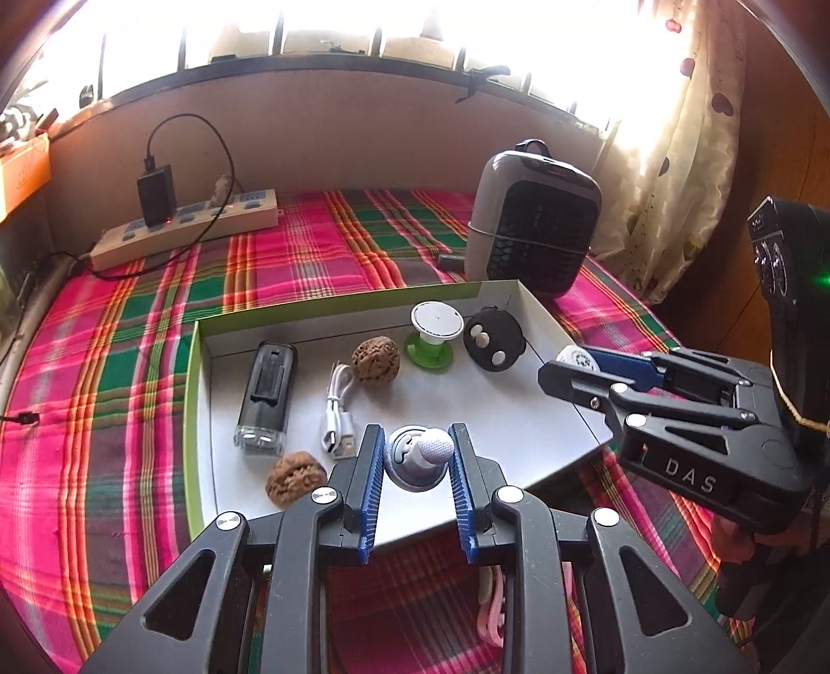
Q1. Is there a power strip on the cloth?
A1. Yes, there is.

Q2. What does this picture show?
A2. A gripper holds a small white and grey object over a shallow box of assorted small items on a plaid cloth, with a second gripper at the right.

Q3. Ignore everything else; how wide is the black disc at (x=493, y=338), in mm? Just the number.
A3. 41

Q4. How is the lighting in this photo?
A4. Bright daylight from the window overexposes the top of the image, while the box and its contents are still clearly visible.

